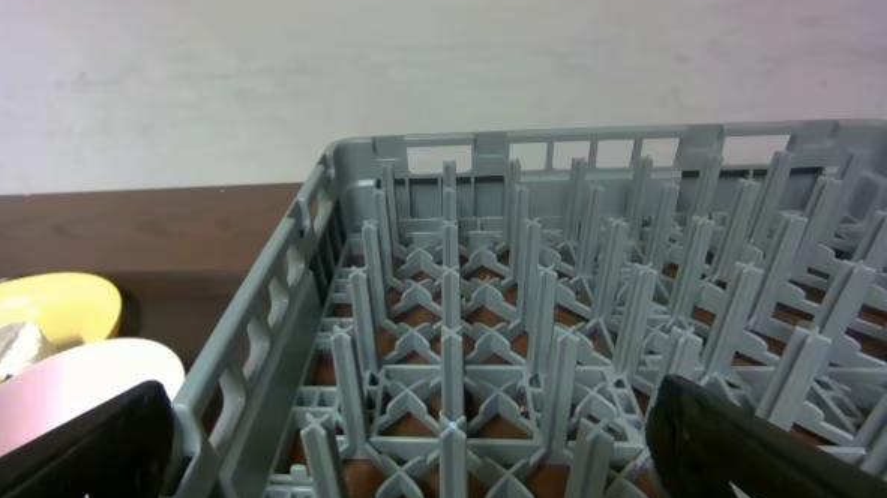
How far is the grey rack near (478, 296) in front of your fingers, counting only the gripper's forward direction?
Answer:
About 0.255 meters.
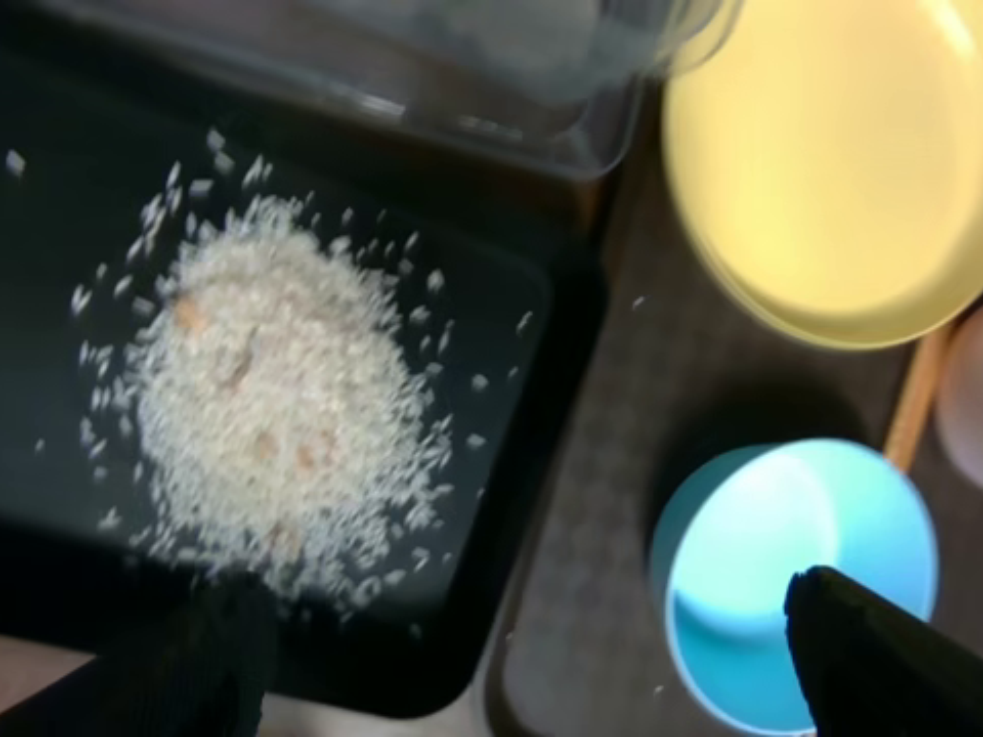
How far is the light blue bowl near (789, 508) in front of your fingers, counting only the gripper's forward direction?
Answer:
About 0.178 meters.
